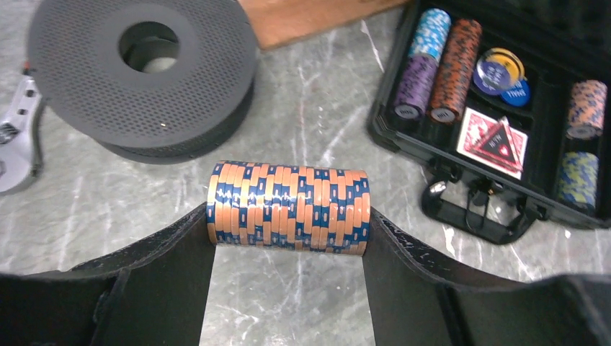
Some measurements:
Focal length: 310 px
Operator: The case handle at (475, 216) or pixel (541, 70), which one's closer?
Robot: The case handle at (475, 216) is closest.
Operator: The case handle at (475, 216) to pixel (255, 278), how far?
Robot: roughly 26.4 cm
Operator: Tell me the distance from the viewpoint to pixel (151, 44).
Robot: Estimated at 31.6 cm.
